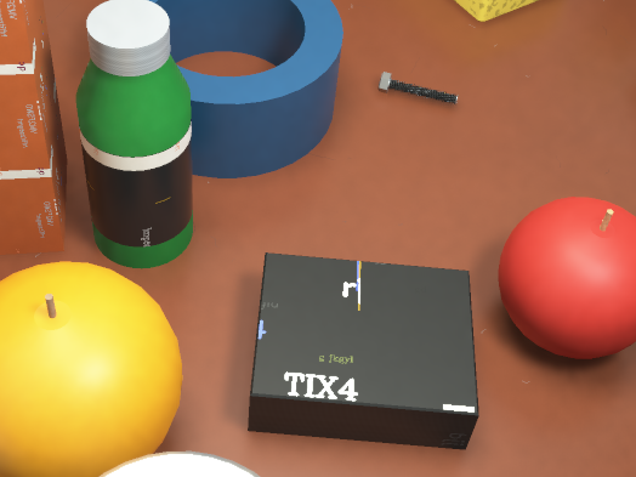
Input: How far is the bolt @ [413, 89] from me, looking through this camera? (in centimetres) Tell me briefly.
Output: Maybe 51.8 cm.
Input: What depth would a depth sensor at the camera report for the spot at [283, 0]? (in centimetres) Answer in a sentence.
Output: It's 49.6 cm away.
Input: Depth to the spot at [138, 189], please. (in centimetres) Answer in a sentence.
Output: It's 39.8 cm away.
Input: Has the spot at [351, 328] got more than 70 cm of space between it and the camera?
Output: No.
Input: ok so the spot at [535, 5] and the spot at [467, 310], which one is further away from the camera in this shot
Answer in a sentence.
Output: The spot at [535, 5] is farther.
